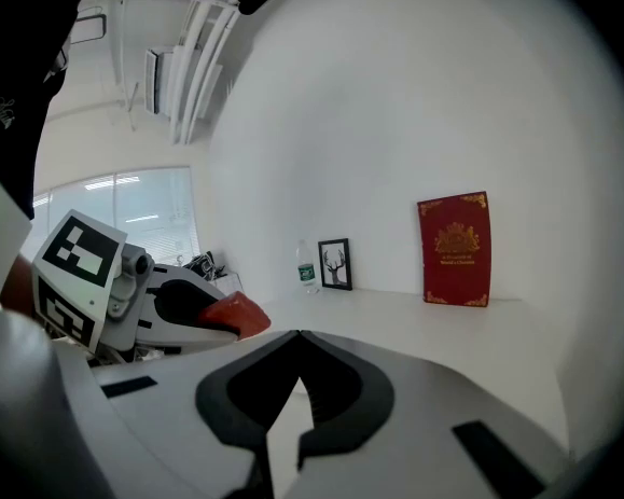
* **the red book at (454, 248) vs the bottle at (305, 268) farther:** bottle
* **how much farther the spot at (328, 193) is than the spot at (388, 177) (centimetres):** 17.8
* **depth reading for the spot at (235, 252) (centimetres):** 159.7
